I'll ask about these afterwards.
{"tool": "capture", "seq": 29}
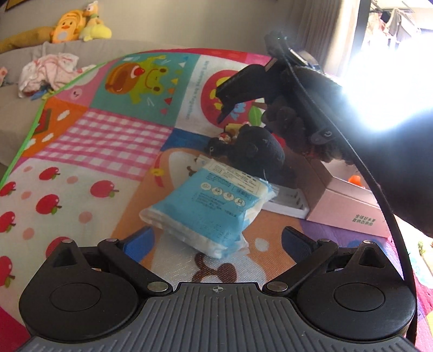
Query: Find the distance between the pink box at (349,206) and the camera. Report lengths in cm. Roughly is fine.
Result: about 22 cm
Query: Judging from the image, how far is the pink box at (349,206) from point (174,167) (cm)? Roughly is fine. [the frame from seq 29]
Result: about 24 cm
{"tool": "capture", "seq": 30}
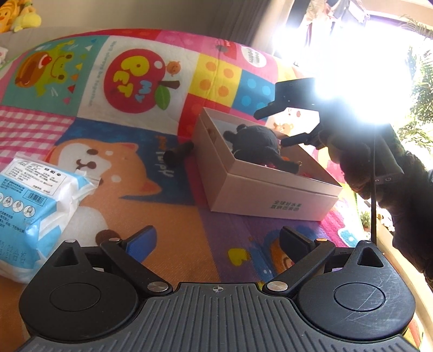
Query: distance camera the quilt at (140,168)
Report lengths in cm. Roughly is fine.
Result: about 25 cm
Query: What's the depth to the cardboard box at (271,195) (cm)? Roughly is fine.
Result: about 23 cm
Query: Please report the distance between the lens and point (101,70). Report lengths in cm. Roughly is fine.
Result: about 29 cm
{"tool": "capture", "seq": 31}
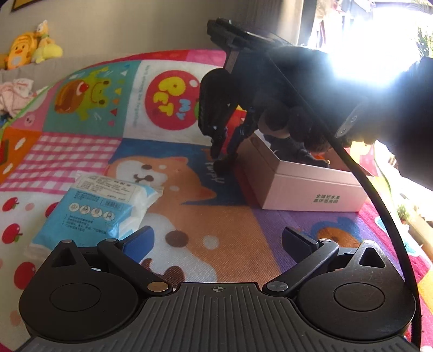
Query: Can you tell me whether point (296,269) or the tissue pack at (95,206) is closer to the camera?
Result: point (296,269)
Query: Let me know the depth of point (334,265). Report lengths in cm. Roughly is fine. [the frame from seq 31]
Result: about 8 cm
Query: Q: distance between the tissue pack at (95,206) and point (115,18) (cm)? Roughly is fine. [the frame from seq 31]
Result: about 127 cm
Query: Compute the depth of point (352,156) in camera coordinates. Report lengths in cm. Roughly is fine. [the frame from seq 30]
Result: about 19 cm
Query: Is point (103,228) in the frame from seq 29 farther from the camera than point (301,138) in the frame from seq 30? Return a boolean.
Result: false
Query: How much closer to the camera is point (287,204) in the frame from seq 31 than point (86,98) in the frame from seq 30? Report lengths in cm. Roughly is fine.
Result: 4 cm
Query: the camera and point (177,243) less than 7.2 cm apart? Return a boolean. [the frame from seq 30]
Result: false
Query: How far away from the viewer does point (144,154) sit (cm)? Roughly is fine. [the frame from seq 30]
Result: about 28 cm
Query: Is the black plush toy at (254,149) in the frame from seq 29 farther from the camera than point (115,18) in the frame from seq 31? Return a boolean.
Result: false
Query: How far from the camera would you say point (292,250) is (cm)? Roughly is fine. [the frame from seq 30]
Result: about 12 cm
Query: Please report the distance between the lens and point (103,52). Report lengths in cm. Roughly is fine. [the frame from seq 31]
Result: about 88 cm
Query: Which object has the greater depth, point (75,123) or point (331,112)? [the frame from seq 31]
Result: point (75,123)
